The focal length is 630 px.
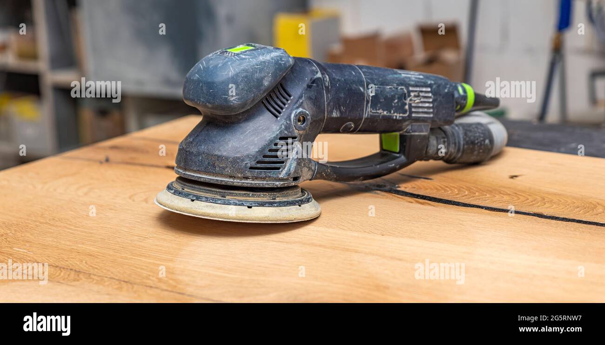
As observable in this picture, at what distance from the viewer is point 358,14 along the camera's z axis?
102 inches

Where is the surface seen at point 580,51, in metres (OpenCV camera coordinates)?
(0.97, -0.42, 2.19)

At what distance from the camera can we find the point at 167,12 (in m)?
2.30

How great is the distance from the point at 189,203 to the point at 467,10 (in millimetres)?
1801

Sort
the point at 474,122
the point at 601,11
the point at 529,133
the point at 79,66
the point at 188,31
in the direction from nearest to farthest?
the point at 474,122
the point at 529,133
the point at 601,11
the point at 188,31
the point at 79,66

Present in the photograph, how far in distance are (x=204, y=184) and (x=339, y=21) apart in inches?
69.8

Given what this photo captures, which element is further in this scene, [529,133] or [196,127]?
[529,133]

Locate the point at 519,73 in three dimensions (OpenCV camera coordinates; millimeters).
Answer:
(811, -368, 2340)

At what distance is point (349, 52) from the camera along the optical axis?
7.40 ft

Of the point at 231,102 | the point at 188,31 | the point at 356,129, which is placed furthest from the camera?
the point at 188,31

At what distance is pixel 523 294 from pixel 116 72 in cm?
213

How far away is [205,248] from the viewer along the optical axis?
847 mm

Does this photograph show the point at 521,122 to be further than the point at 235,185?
Yes

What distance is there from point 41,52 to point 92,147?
1.69 m

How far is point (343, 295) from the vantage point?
0.72m

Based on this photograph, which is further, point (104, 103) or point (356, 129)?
point (104, 103)

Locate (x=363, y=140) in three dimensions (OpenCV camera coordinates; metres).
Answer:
(0.14, -0.07, 1.41)

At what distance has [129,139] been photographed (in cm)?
144

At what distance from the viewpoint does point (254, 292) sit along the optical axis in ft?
2.37

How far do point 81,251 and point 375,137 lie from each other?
0.76 metres

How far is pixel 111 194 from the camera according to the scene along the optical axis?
107 cm

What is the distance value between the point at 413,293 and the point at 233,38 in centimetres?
179

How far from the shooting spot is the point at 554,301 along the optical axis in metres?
0.70
